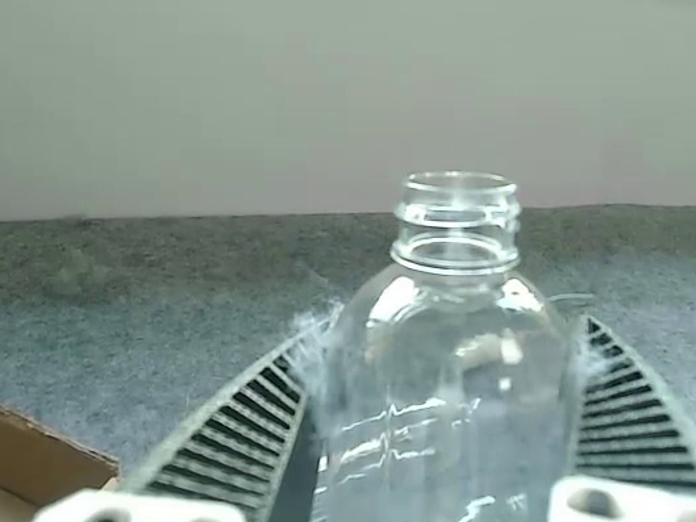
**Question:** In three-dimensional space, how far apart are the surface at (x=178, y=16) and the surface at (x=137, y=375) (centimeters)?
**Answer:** 23.1 centimeters.

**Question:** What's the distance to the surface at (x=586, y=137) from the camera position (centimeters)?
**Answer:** 52.9 centimeters.

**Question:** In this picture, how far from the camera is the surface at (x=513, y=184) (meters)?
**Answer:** 0.532 meters.

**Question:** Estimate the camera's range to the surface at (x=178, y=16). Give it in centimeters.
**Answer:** 38.9 centimeters.

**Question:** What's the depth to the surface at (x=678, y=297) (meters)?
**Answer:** 0.442 meters.

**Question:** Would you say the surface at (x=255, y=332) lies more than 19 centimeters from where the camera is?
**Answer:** Yes.

